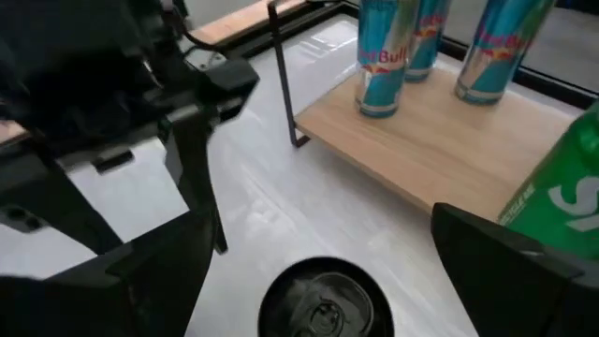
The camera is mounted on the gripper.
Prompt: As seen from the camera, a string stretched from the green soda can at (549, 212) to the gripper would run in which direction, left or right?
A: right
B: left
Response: B: left

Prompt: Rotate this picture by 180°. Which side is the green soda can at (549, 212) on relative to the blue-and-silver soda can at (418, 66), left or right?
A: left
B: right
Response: A: left

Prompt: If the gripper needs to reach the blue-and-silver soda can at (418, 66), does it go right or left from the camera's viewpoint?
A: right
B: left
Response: A: right

